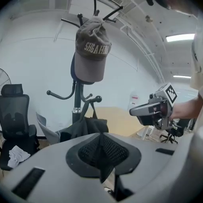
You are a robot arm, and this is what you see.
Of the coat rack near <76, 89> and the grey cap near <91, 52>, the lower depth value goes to the grey cap.
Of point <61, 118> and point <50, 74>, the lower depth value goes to point <50, 74>.
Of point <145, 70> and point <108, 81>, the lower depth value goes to point <108, 81>.
